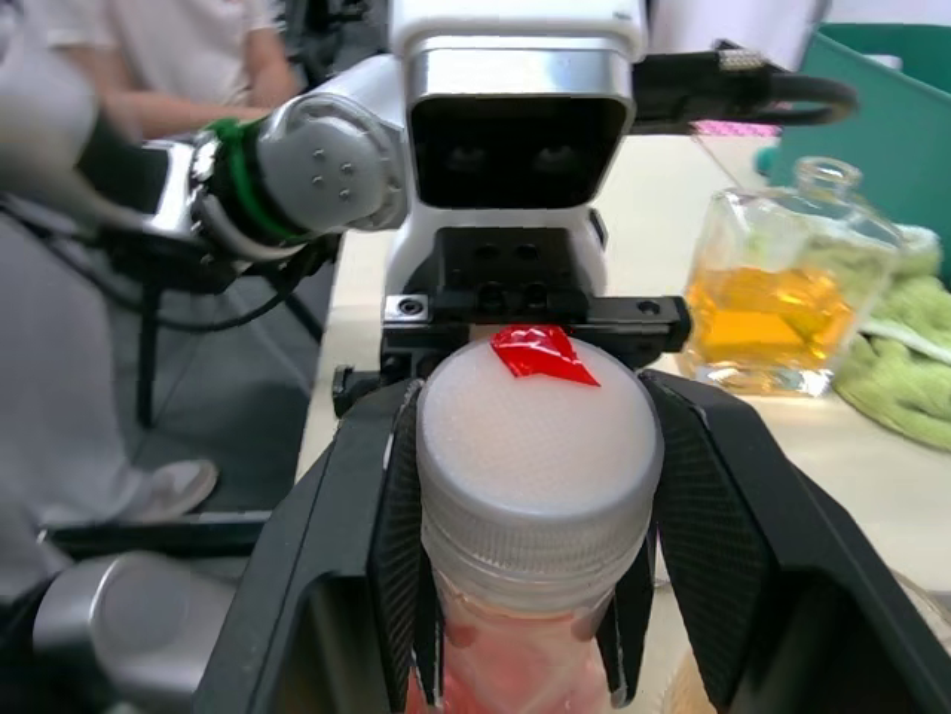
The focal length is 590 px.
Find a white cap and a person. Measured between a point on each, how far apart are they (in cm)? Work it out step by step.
White cap: at (538, 432), depth ≈ 8.2 cm
Person: at (195, 61), depth ≈ 97.1 cm
Difference in the image plane ≈ 69.6 cm
Depth difference = 97.1 - 8.2 = 88.9 cm
Straight-line distance = √(difference in the image plane² + depth difference²) = √(69.6² + 88.9²) = 112.9 cm
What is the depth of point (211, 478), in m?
1.089
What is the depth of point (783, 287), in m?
0.326
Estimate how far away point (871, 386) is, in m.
0.356
